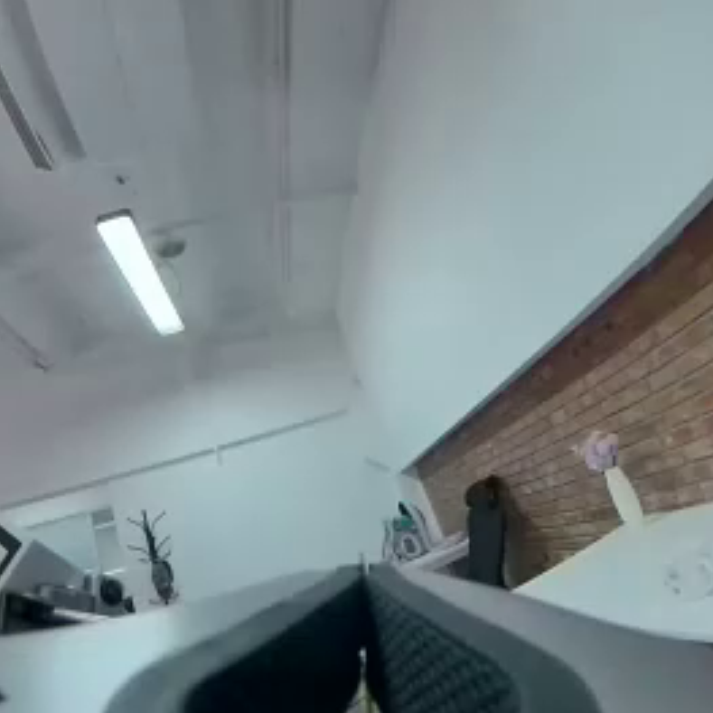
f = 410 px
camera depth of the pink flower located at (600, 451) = 119.7 centimeters
